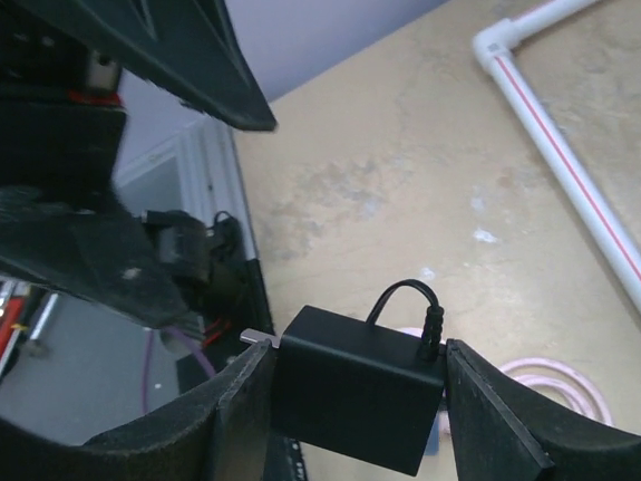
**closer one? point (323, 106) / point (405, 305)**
Of point (323, 106) and point (405, 305), the one in front from the camera's view is point (405, 305).

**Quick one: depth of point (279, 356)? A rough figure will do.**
The distance from the camera to point (279, 356) comes out to 139 millimeters.

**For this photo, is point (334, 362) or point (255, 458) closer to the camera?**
Comparing point (334, 362) with point (255, 458), the nearer to the camera is point (255, 458).

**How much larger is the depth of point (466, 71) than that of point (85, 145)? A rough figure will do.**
Relative to point (85, 145), point (466, 71) is further back by 349 millimeters.

